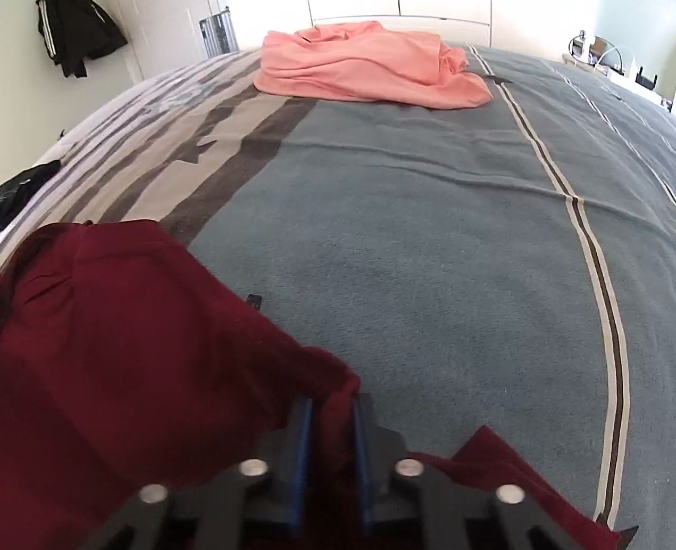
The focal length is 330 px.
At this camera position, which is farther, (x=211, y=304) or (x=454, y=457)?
(x=211, y=304)

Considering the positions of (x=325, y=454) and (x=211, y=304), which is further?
(x=211, y=304)

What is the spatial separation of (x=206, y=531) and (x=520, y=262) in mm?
177

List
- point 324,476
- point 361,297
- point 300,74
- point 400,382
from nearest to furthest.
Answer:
point 324,476 < point 400,382 < point 361,297 < point 300,74

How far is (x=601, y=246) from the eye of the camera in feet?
0.529

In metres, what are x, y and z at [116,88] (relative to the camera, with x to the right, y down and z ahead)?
(-1.711, -1.570, 1.859)

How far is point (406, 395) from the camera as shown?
0.118m

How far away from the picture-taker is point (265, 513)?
55 millimetres

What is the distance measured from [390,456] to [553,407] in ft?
0.270

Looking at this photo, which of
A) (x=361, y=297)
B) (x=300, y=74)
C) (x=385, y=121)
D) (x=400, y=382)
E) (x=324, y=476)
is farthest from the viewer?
(x=300, y=74)

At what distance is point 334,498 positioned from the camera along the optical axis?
8.9 cm

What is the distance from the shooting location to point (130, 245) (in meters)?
0.169

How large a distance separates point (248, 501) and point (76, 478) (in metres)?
0.107

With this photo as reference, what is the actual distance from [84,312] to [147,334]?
0.059 metres

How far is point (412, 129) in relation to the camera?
28.3 centimetres

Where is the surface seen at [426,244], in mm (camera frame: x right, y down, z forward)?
(47, -17, 171)

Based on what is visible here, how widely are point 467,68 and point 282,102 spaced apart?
0.325m

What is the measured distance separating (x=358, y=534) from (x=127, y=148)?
501 mm

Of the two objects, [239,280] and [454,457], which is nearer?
[454,457]

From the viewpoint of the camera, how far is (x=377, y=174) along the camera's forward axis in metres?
0.224

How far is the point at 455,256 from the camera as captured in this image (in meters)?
0.164

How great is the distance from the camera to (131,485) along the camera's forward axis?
91mm

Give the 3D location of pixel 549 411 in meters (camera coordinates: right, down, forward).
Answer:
(0.087, 0.052, 0.105)
